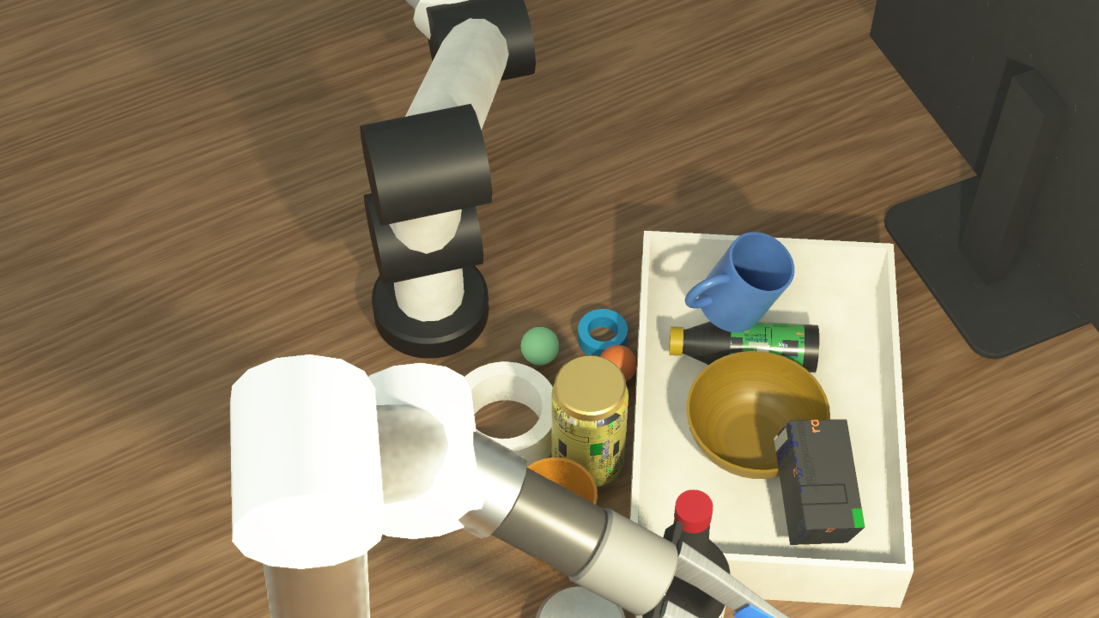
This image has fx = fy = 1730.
1. Depth ordering question: point (x=346, y=79) in front of the ball at (x=539, y=346) relative to the camera? Return a boolean.
False
2. How far off is the mug at (x=733, y=293) from whoever took this picture, in metres? Reply in plain English.
It's 1.70 meters away.
3. How far off is the bottle at (x=757, y=338) from whoever took this picture, in metres? Reply in plain English.
It's about 1.76 meters away.
4. Point (x=770, y=200) — depth, in metres? Reply in plain English.
Roughly 1.93 meters.
5. Could you estimate how far point (x=186, y=287) is from the camera, in metres? Reply in plain English.
I'd estimate 1.86 meters.
6. So how far away from us is point (x=892, y=293) in this picture, in metres? Reply in plain English.
Around 1.76 meters.
